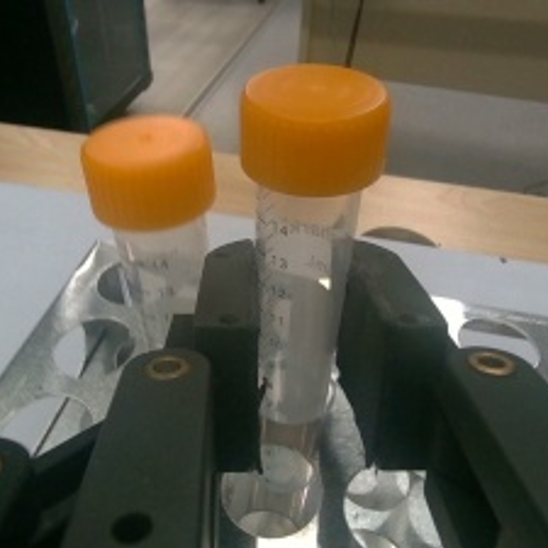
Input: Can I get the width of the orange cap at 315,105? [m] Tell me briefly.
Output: Probably around 0.018 metres.
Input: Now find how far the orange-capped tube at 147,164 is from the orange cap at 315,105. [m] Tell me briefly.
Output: Close to 0.034 metres.
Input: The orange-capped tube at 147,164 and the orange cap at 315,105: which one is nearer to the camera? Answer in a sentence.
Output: The orange cap is closer to the camera.
